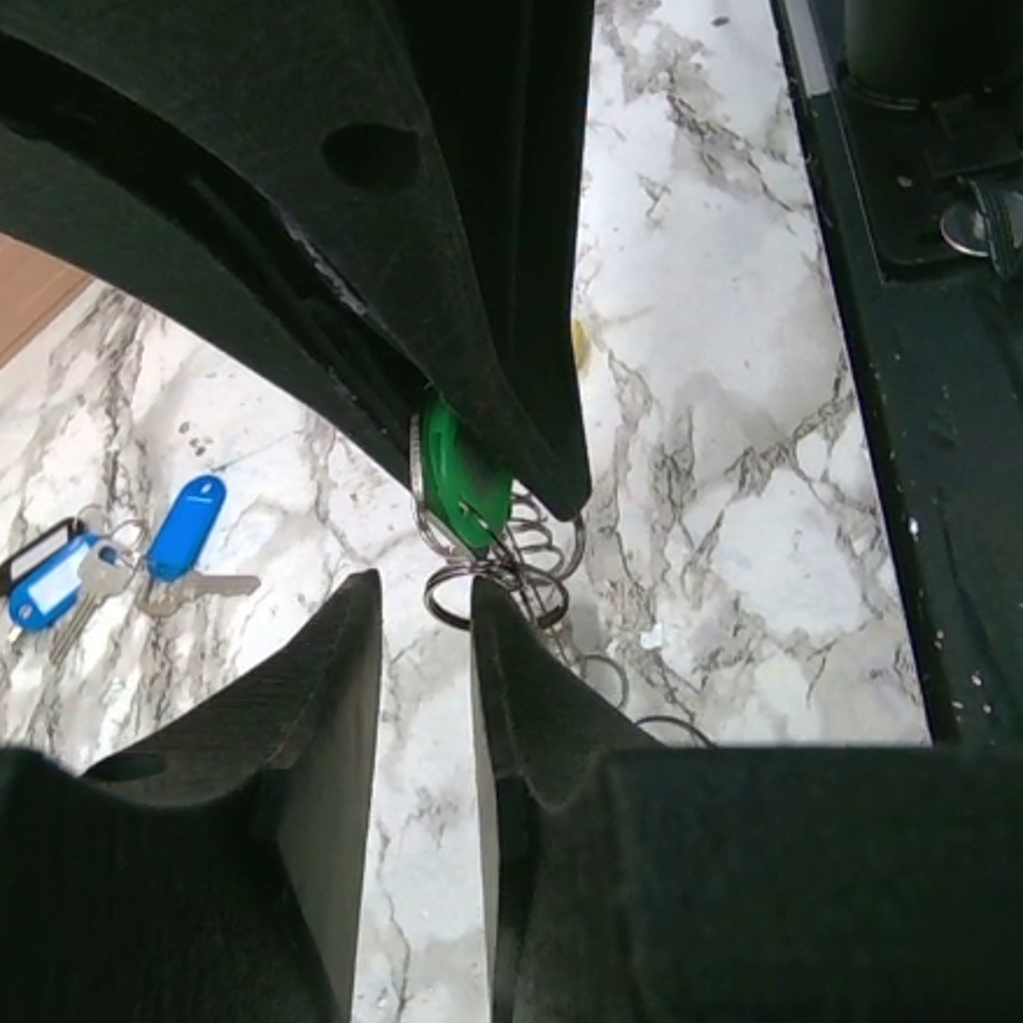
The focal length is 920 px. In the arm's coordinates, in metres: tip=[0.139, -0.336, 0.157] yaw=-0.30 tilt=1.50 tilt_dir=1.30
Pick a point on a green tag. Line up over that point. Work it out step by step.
Green tag: at (467, 488)
Going straight down, the gripper lands at: (425, 597)
Error right in the picture ≈ 0.018 m
Error up in the picture ≈ -0.002 m
Picture right, in the arm's axes = (cos(yaw), sin(yaw)) = (cos(-0.30), sin(-0.30)) = (0.955, -0.296)
Picture up, in the arm's axes = (-sin(yaw), cos(yaw)) = (0.296, 0.955)
Move = error right × picture right + error up × picture up = 0.018 × (0.955, -0.296) + (-0.002) × (0.296, 0.955) = (0.017, -0.007) m
Goal = tip + move = (0.139, -0.336) + (0.017, -0.007) = (0.156, -0.343) m
Length of the move = √(0.017² + (-0.007)²) = 0.018 m
Lined up before the move (within 0.02 m)? 0.018 < 0.02, so yes
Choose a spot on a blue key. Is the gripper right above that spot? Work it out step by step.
Blue key: at (182, 539)
Going straight down, the gripper lands at: (425, 597)
Error right in the picture ≈ -0.162 m
Error up in the picture ≈ 0.122 m
Picture right, in the arm's axes = (cos(yaw), sin(yaw)) = (cos(-0.30), sin(-0.30)) = (0.955, -0.296)
Picture up, in the arm's axes = (-sin(yaw), cos(yaw)) = (0.296, 0.955)
Move = error right × picture right + error up × picture up = -0.162 × (0.955, -0.296) + 0.122 × (0.296, 0.955) = (-0.119, 0.164) m
Goal = tip + move = (0.139, -0.336) + (-0.119, 0.164) = (0.020, -0.172) m
Length of the move = √((-0.119)² + 0.164²) = 0.203 m
Lined up (within 0.02 m)? 0.203 ≥ 0.02, so no
